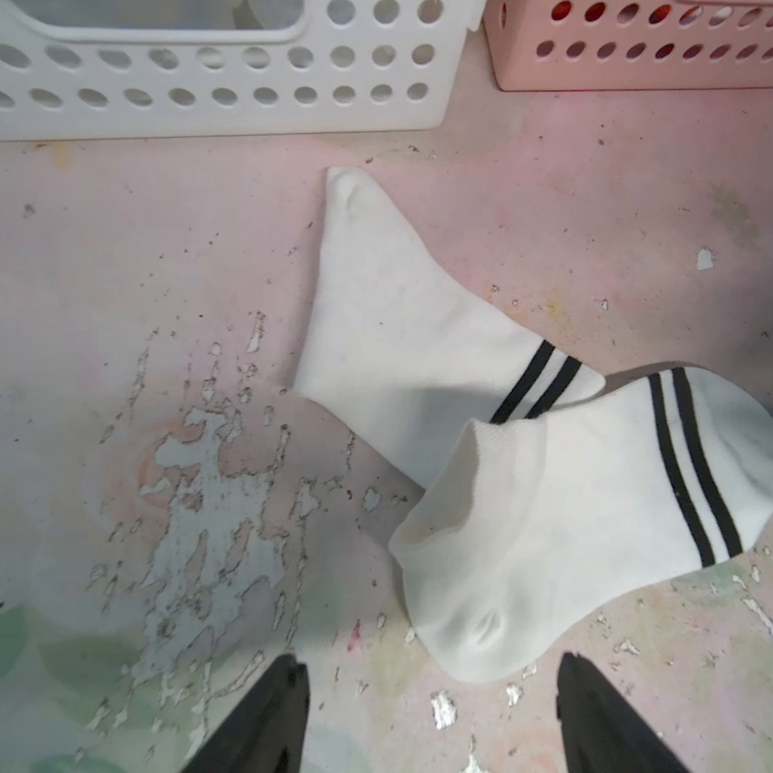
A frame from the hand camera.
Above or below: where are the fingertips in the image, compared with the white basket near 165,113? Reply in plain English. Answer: The fingertips appear below the white basket near 165,113 in the image.
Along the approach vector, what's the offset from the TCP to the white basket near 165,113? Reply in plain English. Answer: Measured along the approach axis, the fingertips are short of the white basket near 165,113 by 13 centimetres.
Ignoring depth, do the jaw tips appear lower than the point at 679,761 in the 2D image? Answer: No.
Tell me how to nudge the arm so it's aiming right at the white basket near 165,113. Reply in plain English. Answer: To line the gripper up with the white basket near 165,113, it should move 10 centimetres left and 11 centimetres up.
